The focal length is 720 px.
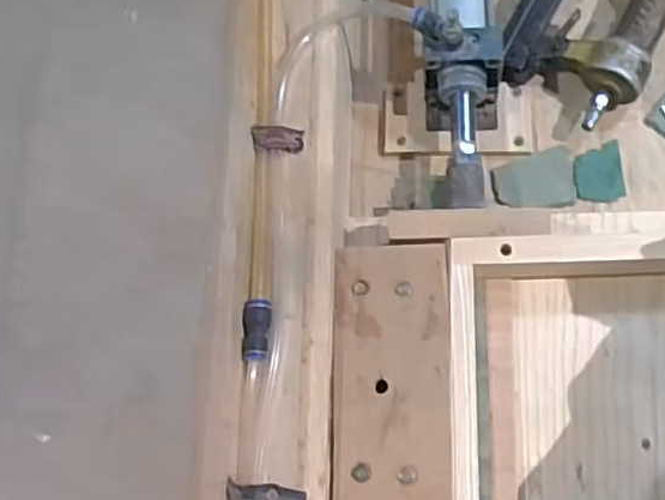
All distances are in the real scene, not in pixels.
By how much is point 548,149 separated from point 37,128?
373 mm

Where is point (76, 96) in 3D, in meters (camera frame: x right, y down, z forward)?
(-0.154, -0.094, 0.472)

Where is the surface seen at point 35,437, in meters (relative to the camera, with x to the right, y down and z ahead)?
(-0.160, 0.103, 0.419)

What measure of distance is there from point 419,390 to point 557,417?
0.376ft

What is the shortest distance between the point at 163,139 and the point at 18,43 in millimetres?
118

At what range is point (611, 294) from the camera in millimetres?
529

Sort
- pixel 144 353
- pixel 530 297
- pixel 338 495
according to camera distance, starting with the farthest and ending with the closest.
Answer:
pixel 530 297, pixel 338 495, pixel 144 353

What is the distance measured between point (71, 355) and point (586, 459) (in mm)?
347

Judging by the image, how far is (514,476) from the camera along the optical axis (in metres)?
0.495

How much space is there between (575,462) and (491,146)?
25.7 centimetres

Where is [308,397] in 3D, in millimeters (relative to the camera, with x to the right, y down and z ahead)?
(-14, 96, 471)

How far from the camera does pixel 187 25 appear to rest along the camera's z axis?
18.83 inches

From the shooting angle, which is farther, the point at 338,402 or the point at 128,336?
the point at 338,402

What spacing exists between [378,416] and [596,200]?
255mm

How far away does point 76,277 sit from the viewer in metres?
0.432

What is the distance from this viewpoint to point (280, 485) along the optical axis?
45.9 centimetres

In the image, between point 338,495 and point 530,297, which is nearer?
point 338,495

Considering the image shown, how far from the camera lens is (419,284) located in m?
0.497

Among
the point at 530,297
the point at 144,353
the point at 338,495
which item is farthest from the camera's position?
the point at 530,297

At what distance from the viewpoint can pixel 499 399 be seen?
51.0cm

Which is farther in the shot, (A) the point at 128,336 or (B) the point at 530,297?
(B) the point at 530,297

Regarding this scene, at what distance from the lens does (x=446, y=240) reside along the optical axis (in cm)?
50.4

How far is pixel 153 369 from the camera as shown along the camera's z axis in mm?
418
